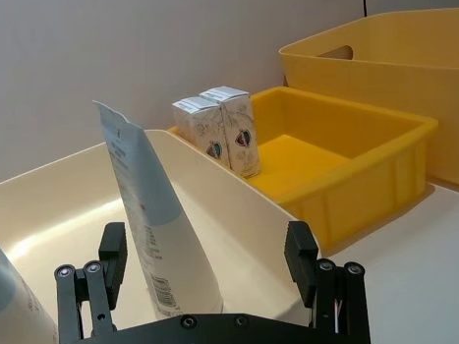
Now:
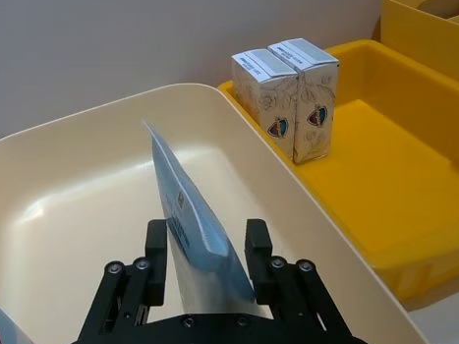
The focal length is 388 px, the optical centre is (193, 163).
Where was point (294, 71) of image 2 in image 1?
[217, 103]
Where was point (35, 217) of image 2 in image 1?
[19, 257]
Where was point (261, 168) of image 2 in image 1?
[201, 175]
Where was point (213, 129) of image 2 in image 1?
[167, 165]
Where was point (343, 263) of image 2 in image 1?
[256, 210]
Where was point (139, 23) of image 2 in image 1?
[98, 87]
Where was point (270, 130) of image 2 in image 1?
[208, 153]
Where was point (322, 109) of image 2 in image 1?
[246, 132]
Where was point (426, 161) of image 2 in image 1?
[335, 163]
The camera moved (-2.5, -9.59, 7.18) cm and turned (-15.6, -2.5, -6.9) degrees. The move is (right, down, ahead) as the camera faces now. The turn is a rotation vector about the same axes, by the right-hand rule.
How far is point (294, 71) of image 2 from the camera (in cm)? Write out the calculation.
Same point in image 1: (217, 103)
Lens distortion: small
With the camera's turn undone = (217, 103) rotated by (15.6, 2.5, 6.9) degrees = (251, -8)
Disparity in y = -8 − 71 = -79 px
Pixels from centre = -8 − 163 = -171 px
Depth = (focal length × move down − pixels from centre × move ahead) ÷ disparity = (388 × (-9.59) − (-171) × 7.18) ÷ (-79) = (-3720.92 − (-1227.78)) ÷ (-79) = -2493.14 ÷ (-79) = 31.6 cm
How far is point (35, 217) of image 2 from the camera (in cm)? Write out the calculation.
Same point in image 1: (19, 257)
Lens distortion: small
With the camera's turn undone = (19, 257) rotated by (15.6, 2.5, 6.9) degrees = (39, 129)
Disparity in y = 129 − 217 = -88 px
Pixels from centre = 129 − 163 = -34 px
Depth = (focal length × move down − pixels from centre × move ahead) ÷ disparity = (388 × (-9.59) − (-34) × 7.18) ÷ (-88) = (-3720.92 − (-244.12)) ÷ (-88) = -3476.8 ÷ (-88) = 39.5 cm
